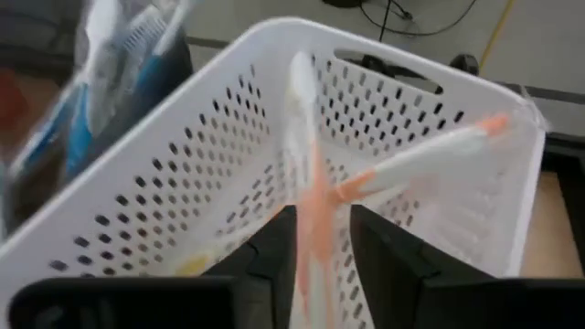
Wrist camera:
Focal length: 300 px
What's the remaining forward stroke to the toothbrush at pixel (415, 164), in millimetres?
Around 34 mm

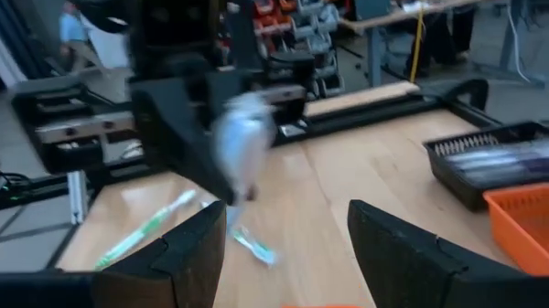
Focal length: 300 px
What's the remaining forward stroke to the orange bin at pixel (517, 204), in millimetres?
Around 179 mm

